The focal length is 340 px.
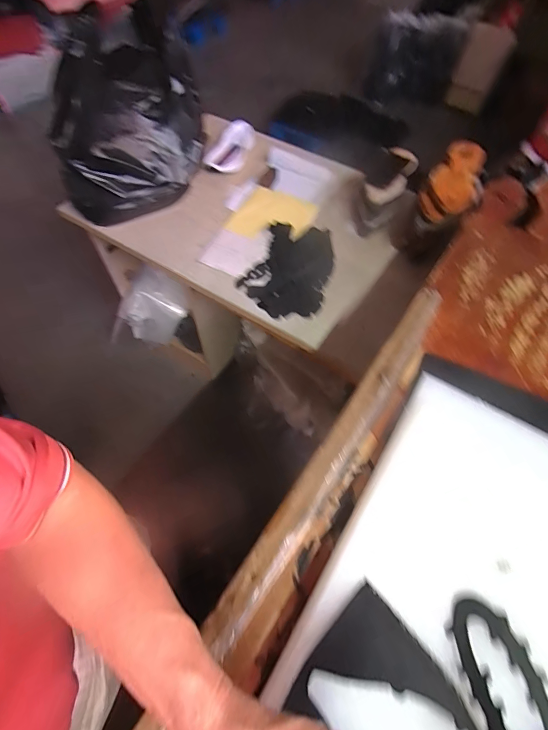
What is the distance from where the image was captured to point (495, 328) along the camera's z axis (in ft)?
1.82

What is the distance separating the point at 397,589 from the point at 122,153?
981 millimetres

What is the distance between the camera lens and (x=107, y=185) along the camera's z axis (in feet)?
2.74

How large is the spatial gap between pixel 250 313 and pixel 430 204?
48.9 cm

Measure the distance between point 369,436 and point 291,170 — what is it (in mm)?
947

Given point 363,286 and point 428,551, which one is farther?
point 363,286

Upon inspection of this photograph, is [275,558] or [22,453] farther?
[275,558]

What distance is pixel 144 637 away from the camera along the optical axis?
226mm

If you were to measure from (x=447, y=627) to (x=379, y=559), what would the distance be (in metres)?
0.08

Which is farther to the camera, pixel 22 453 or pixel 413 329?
pixel 413 329

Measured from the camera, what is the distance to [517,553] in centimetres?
36.0

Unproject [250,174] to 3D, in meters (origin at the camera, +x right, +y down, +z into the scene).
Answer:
(-0.073, -0.599, 1.070)

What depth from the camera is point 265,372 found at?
4.205 ft

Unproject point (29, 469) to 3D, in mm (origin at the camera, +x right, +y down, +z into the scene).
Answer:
(-180, 77, 251)

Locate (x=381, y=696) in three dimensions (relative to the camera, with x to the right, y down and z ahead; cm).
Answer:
(9.1, 28.2, 29.0)

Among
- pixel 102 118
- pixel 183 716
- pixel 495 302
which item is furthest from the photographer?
pixel 102 118

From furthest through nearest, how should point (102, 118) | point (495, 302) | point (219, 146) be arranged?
point (219, 146), point (102, 118), point (495, 302)

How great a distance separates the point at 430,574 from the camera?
0.35m

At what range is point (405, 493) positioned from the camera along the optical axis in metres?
0.40

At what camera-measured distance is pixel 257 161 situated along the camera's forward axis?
1.09m

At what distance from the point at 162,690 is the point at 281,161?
4.035ft

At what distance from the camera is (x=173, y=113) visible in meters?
0.83

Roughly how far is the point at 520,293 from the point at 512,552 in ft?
1.42
